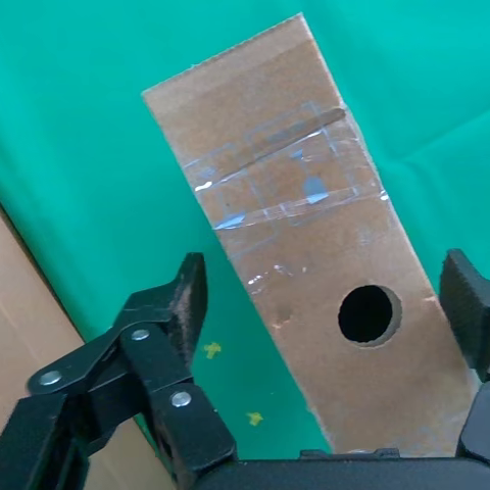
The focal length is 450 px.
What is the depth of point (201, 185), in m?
0.13
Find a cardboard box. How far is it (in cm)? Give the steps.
Pixel: (253, 116)
Edge pixels: (252, 295), (398, 222)
Size in pixels = sqrt((398 - 252)^2 + (295 - 222)^2) = 163 px
Real size: about 4.9 cm
Depth = focal length * real size / size in pixels = 450 * 4.9 / 163 = 13.5 cm
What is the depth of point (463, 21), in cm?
34.2
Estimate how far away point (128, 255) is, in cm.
36.4
